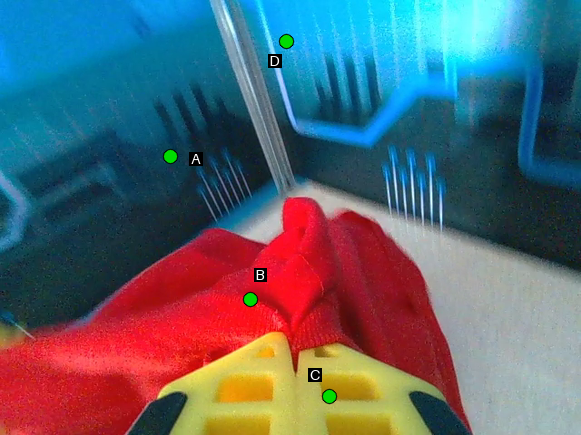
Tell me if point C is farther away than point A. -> Nope
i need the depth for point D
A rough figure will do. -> 668 mm
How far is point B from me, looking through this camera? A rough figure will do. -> 99 mm
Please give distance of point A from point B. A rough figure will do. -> 705 mm
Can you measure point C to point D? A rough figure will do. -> 706 mm
